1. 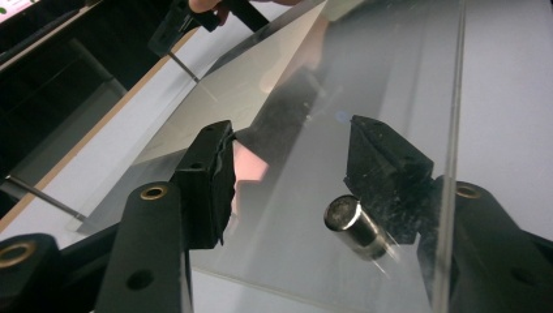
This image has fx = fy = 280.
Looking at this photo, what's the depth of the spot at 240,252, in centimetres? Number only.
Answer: 17.7
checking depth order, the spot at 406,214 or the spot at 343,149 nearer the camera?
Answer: spot at 406,214
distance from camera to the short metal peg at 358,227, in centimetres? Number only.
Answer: 8.4
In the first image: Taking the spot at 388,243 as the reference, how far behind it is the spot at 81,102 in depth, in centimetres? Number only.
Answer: 157.9
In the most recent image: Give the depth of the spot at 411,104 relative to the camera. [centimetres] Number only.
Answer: 20.1
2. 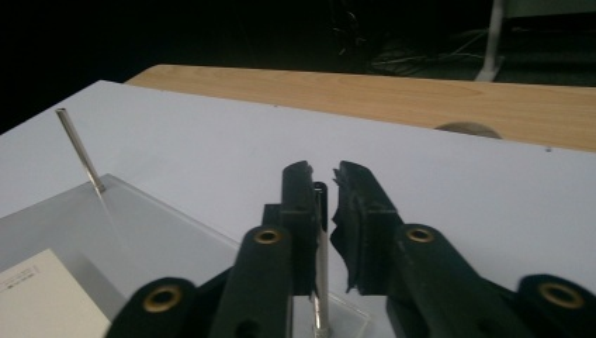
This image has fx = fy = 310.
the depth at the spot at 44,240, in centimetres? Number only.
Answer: 22.4
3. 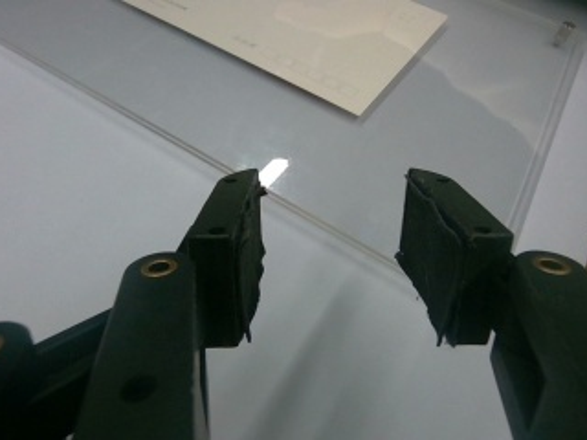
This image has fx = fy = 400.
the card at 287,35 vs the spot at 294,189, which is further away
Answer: card at 287,35
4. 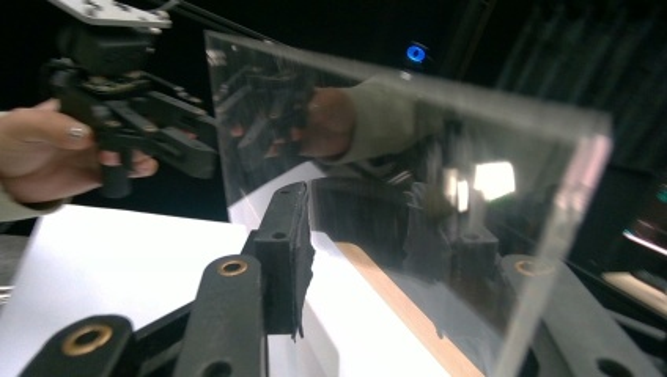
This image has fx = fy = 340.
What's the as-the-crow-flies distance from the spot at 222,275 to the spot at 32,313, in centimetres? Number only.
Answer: 39.2
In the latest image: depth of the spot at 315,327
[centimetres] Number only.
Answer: 46.0
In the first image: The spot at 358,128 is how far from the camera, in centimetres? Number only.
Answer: 10.0
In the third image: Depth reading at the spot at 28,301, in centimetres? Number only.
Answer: 13.7
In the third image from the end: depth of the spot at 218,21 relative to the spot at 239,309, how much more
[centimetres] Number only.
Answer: 117.5
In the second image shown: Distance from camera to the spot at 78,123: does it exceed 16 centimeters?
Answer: Yes
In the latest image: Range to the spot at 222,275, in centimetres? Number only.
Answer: 6.5
